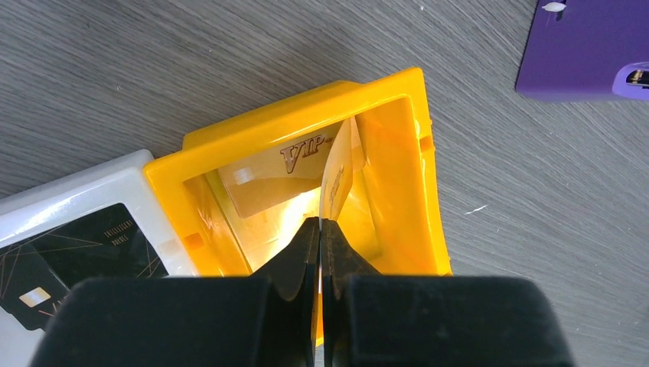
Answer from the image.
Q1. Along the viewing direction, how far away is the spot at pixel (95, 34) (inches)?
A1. 6.3 inches

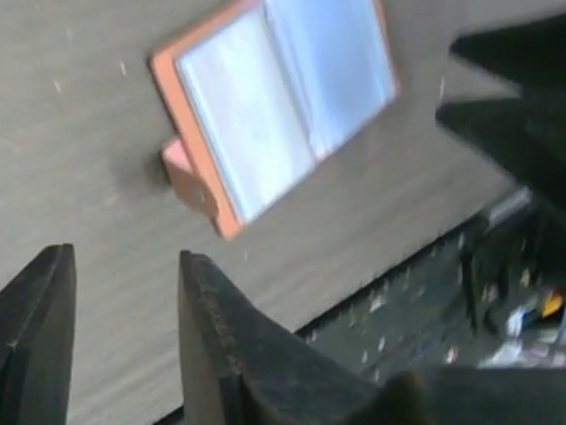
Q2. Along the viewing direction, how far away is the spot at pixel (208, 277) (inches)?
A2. 4.8 inches

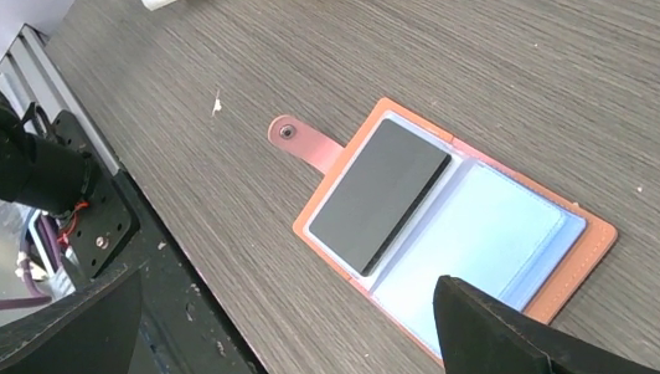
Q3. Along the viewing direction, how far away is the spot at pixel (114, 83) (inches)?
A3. 20.8 inches

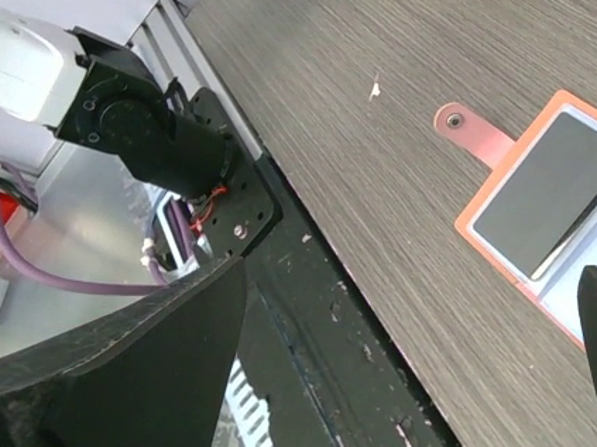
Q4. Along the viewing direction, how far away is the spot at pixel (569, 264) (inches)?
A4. 11.5 inches

